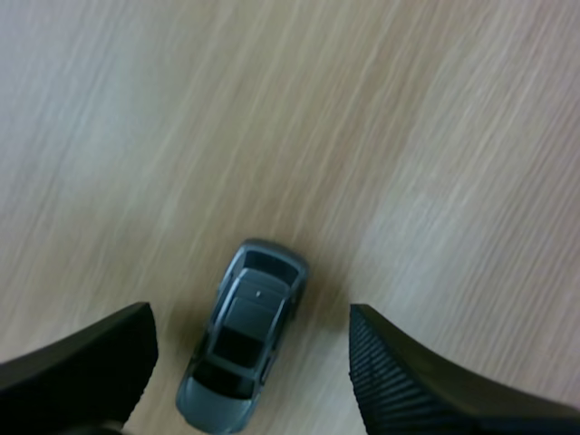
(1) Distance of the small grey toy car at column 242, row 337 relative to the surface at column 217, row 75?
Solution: 0.088 metres
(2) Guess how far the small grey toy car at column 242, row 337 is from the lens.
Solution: 0.110 metres
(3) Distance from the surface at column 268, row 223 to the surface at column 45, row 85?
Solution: 0.088 metres
